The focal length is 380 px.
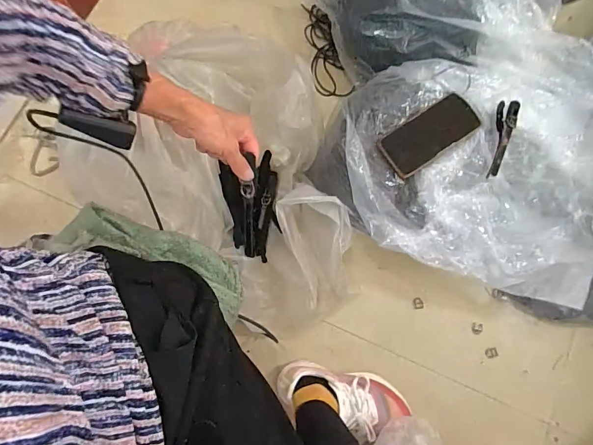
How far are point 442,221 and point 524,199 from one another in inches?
5.13

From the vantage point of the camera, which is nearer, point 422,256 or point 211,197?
point 422,256

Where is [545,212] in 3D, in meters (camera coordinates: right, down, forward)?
(0.368, -0.014, 0.568)

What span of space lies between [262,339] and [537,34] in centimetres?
75.2

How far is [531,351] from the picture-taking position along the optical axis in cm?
73.7

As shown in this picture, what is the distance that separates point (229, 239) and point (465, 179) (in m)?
0.416

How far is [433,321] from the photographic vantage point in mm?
746

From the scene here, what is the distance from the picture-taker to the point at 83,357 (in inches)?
10.41

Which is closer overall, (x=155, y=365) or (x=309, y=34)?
(x=155, y=365)

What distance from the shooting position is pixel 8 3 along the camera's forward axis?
26.8cm

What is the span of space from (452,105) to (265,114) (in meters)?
0.322

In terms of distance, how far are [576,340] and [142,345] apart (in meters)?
0.809

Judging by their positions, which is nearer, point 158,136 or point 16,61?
point 16,61

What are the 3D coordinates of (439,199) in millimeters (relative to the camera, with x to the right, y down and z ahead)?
(222, -36, 595)

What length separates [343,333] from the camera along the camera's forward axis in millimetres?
736

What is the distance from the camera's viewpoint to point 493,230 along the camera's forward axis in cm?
57.8

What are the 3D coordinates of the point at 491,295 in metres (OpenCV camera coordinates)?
(0.379, 0.142, 0.747)

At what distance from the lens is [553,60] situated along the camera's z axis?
69.6 centimetres

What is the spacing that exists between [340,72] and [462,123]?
1.095 ft

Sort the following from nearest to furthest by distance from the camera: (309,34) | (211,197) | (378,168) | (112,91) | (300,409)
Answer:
(112,91), (300,409), (378,168), (211,197), (309,34)

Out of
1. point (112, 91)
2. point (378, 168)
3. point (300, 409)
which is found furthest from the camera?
point (378, 168)

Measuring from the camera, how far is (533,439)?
69.1 cm

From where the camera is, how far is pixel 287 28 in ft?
2.928
